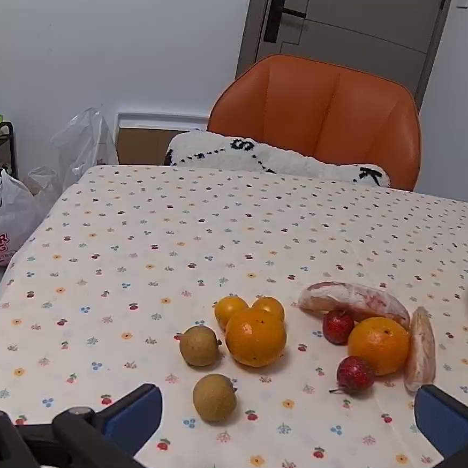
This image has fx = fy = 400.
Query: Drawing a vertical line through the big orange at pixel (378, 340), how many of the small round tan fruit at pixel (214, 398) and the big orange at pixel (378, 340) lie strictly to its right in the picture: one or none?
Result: none
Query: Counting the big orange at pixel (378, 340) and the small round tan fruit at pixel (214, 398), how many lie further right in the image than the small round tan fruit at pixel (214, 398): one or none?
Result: one
